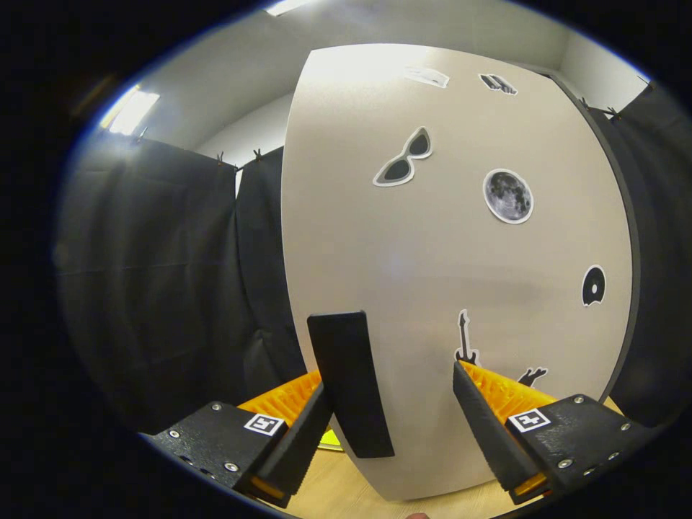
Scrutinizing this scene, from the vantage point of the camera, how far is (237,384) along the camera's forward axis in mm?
818

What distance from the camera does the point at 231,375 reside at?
81.6 cm

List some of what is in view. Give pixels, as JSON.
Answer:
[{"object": "black vertical handle", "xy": [349, 382]}, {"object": "light wooden floor", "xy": [348, 491]}, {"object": "shoe cabinet door", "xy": [449, 274]}]

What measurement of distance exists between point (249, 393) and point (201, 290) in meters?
0.548

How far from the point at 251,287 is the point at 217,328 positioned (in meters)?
0.266

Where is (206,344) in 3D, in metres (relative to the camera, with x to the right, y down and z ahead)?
(-0.599, 0.379, 0.791)

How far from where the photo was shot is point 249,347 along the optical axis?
3.067 feet

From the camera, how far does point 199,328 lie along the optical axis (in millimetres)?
794

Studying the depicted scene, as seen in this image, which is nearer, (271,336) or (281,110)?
(271,336)

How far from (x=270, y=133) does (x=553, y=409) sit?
1.594m

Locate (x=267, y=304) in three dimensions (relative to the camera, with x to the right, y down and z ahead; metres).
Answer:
(-0.347, 0.214, 0.967)

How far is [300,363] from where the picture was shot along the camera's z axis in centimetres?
90.5

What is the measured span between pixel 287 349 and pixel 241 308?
0.969 ft

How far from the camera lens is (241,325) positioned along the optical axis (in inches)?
37.79

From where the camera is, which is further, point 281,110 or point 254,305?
point 281,110

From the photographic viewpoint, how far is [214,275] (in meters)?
0.927

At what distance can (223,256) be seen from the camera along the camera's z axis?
98.8 cm
